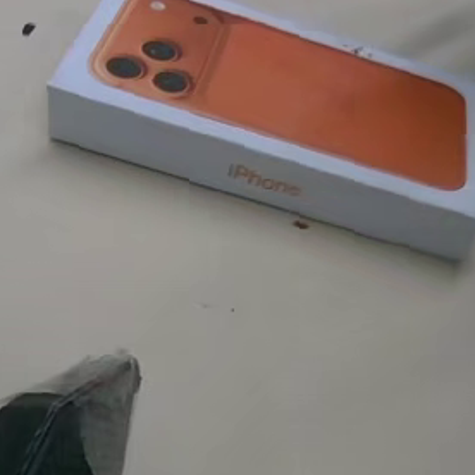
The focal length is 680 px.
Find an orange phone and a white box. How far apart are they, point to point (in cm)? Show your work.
Orange phone: pixel (171, 50), depth: about 28.1 cm
White box: pixel (324, 128), depth: about 27.9 cm
Difference across the image: about 7.2 cm
Depth difference = 28.1 - 27.9 = 0.2 cm
Straight-line distance = sqrt(difference across the image^2 + depth difference^2) = sqrt(7.2^2 + 0.2^2) = 7.2 cm
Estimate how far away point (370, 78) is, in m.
0.308
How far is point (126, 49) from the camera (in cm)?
27.4
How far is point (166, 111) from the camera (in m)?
0.259
